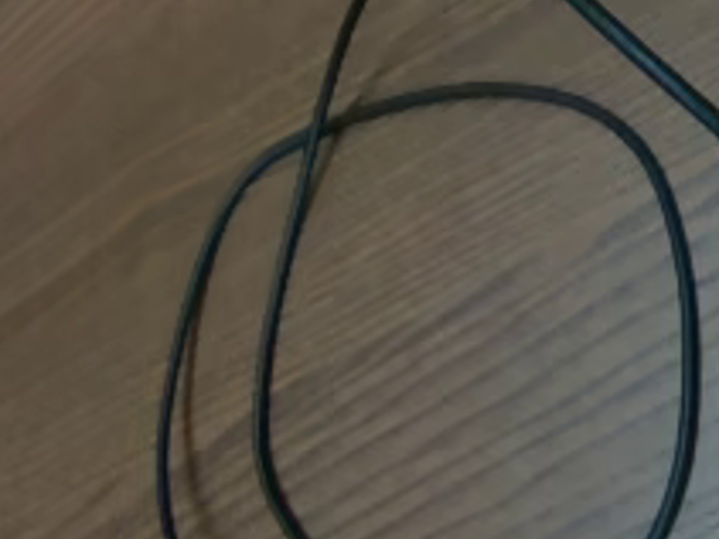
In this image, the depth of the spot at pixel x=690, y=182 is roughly 35 centimeters.
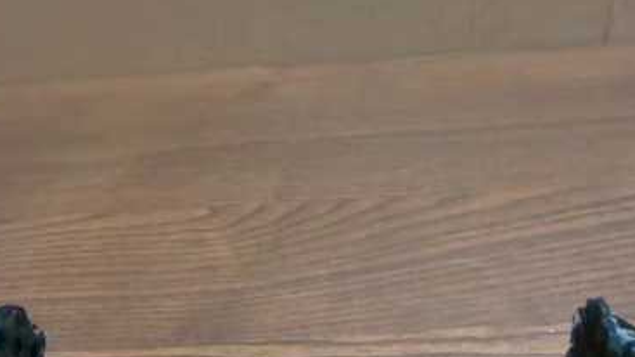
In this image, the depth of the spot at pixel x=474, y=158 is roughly 42 centimeters.
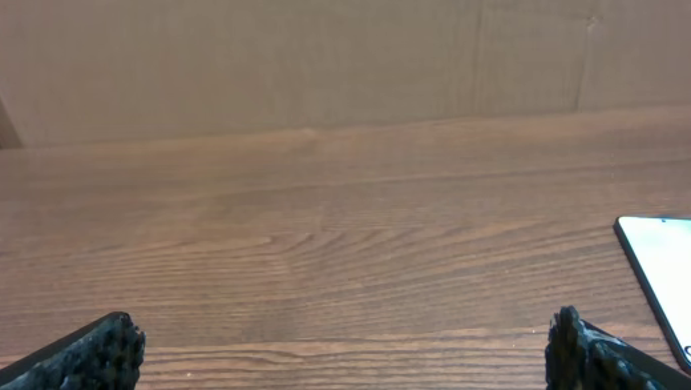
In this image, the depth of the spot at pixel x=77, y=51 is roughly 58 centimeters.
